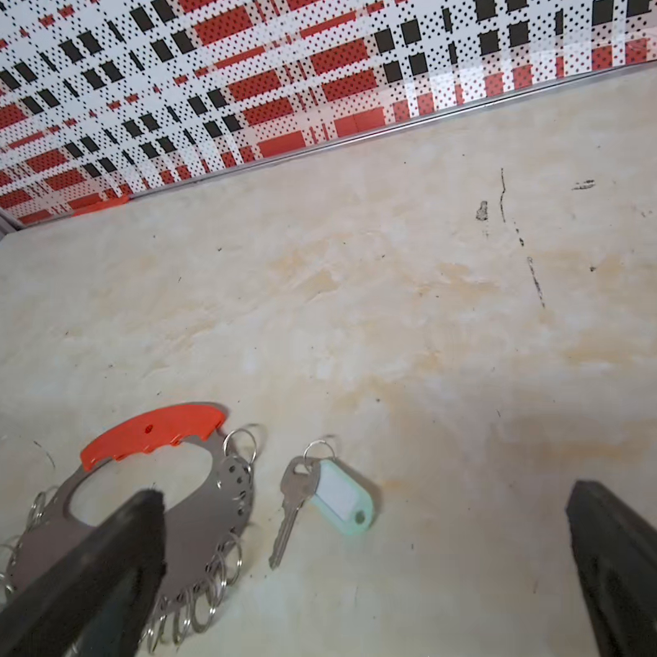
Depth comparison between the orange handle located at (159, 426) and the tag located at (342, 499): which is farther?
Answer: The orange handle.
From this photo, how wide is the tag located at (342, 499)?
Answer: I'd say 0.9 inches.
